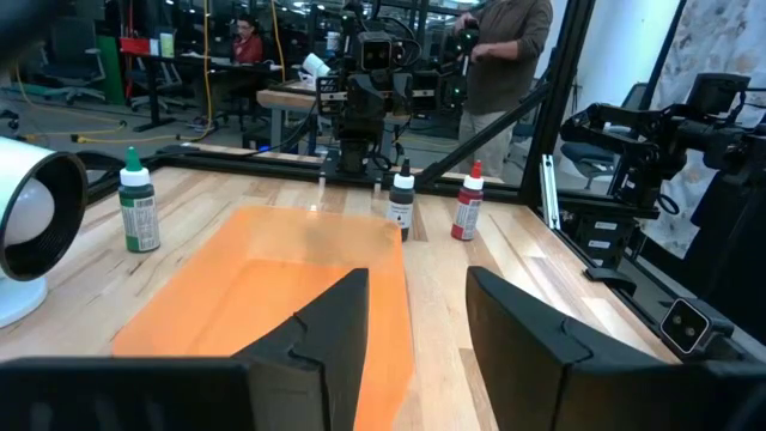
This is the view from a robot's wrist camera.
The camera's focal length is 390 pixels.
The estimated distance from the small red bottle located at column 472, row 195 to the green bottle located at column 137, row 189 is 441 mm.
